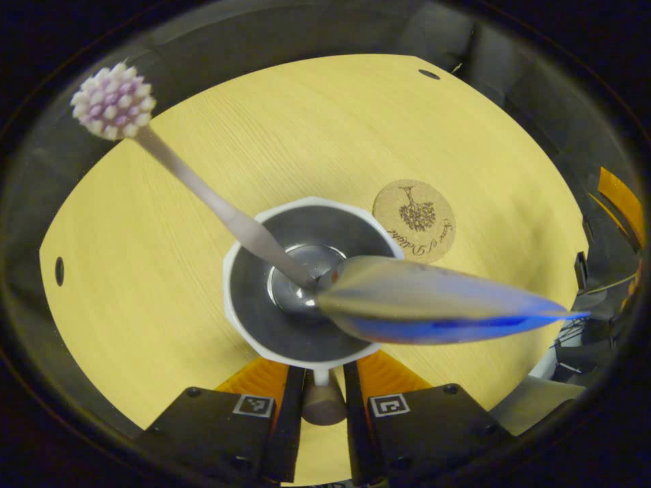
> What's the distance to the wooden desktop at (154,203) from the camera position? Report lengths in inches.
Roughly 6.5 inches.
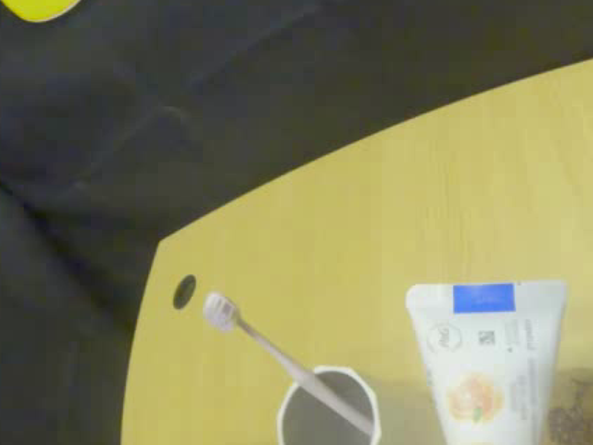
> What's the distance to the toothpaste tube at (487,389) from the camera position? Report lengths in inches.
Roughly 3.5 inches.
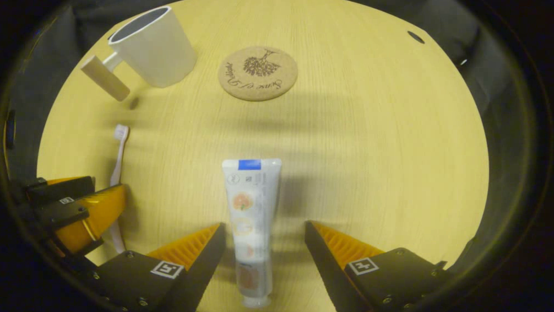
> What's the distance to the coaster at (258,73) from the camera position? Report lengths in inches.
Roughly 7.8 inches.
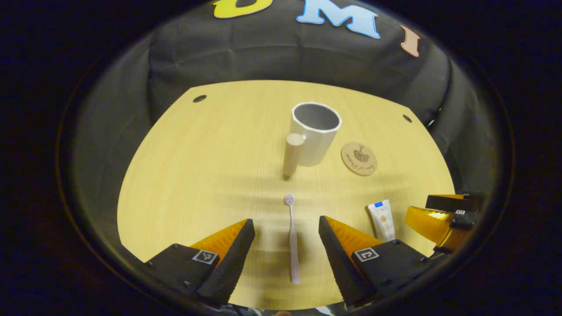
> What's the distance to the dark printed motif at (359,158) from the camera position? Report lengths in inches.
Roughly 11.1 inches.
